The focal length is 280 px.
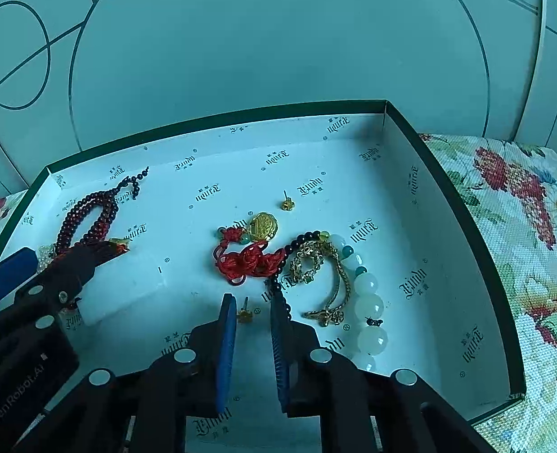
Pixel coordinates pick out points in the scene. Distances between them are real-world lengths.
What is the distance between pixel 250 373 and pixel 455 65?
0.317 meters

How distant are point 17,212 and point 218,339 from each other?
23.8cm

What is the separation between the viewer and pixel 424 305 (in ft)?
0.406

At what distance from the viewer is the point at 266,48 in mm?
208

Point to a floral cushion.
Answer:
(545,282)

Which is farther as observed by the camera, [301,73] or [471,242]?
[301,73]

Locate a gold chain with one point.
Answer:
(346, 285)

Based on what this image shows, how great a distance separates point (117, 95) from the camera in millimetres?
228

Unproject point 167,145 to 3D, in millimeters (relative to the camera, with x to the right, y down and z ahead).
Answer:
(-91, -68, 211)

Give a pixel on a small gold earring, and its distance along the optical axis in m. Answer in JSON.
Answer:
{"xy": [244, 314], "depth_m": 0.132}

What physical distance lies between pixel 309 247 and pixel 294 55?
0.175m

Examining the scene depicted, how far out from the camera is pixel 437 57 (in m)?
0.203

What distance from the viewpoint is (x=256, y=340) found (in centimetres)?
12.3

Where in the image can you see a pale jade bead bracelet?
[368, 304]

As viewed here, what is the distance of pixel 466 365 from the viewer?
0.099 meters

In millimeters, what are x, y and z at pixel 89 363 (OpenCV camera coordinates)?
(-105, 77, 116)

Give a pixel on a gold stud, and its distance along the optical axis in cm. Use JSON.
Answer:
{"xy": [287, 204], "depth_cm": 17.4}

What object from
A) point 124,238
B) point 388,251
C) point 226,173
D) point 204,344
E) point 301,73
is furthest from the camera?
point 301,73

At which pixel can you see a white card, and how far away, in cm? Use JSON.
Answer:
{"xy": [127, 295], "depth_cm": 14.0}

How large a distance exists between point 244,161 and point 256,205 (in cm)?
4.8

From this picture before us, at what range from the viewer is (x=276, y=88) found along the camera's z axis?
0.237 m

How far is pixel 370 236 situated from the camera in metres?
0.155

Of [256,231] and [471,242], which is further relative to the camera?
[256,231]
